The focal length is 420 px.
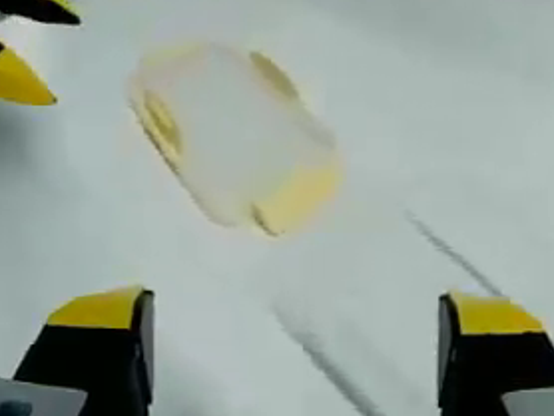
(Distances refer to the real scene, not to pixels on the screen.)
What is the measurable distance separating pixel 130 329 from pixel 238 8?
0.41 meters

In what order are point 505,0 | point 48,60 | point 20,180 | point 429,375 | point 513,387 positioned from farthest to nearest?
point 505,0
point 48,60
point 20,180
point 429,375
point 513,387

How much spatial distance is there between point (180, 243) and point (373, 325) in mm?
120

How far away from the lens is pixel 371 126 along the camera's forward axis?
318mm

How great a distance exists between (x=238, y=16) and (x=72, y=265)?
0.31 meters

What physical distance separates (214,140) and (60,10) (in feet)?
0.51

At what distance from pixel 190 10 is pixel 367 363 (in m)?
0.39

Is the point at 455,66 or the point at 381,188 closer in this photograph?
the point at 381,188

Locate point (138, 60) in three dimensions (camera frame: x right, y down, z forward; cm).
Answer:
(-12.9, -13.1, 35.6)

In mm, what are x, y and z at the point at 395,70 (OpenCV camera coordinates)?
(111, -125, 365)

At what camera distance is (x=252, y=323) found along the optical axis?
22.1cm

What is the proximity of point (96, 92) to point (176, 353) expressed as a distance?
23.0 cm

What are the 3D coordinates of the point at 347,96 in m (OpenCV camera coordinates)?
(0.059, -0.091, 0.338)

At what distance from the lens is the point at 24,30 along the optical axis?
38.4cm

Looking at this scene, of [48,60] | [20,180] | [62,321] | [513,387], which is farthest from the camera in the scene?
[48,60]

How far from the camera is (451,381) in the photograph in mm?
83

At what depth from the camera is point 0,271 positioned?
0.22 m

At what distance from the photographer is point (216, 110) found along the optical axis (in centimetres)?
31.9

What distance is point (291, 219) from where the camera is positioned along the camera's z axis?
26.2 centimetres

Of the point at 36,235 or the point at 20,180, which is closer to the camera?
the point at 36,235

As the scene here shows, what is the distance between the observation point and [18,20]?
0.40m

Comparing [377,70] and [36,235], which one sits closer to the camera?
[36,235]

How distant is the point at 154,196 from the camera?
0.878ft
